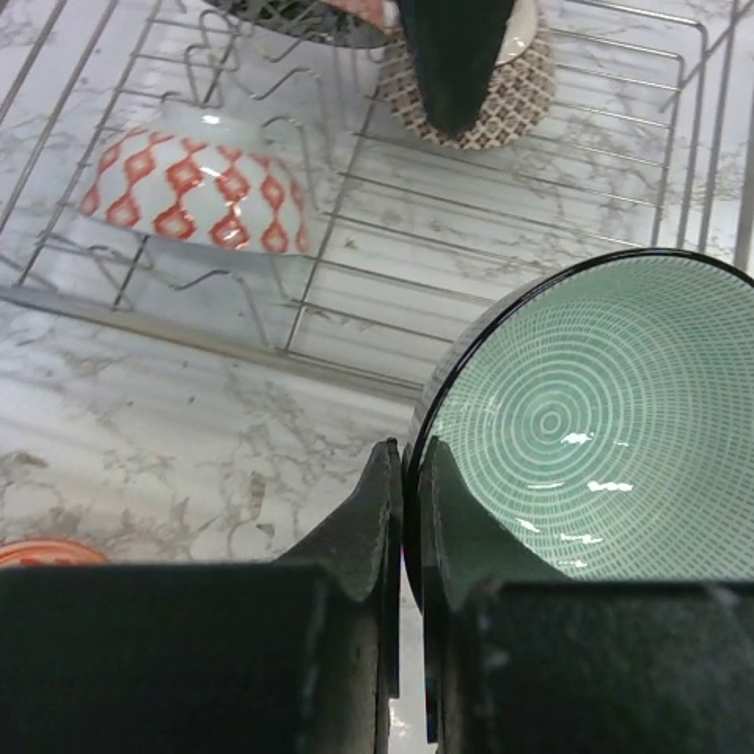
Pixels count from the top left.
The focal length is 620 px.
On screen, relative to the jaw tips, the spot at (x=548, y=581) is lower.
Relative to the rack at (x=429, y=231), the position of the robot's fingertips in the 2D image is lower.
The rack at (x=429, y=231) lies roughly 27.6 cm from the fingertips.
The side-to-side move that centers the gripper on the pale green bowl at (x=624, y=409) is 5.8 cm right.
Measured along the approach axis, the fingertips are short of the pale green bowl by 2.2 cm.
